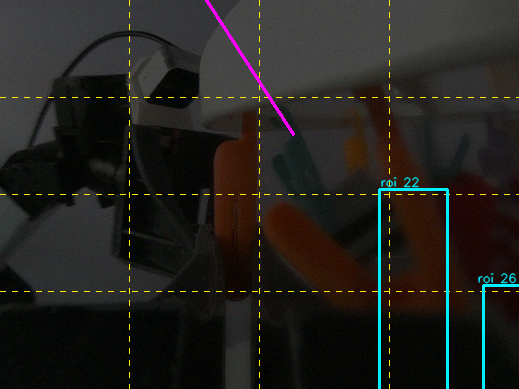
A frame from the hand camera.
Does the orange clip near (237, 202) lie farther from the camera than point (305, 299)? Yep.
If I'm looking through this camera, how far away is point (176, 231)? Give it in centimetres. 23.5
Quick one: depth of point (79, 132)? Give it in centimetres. 31.2
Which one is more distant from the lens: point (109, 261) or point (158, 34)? point (109, 261)
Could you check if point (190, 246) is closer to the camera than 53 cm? Yep.
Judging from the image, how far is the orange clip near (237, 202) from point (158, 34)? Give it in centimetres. 66.1
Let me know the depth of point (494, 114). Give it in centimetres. 26.7
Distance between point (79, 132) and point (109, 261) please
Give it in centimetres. 53.6
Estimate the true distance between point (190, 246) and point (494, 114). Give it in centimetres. 24.3
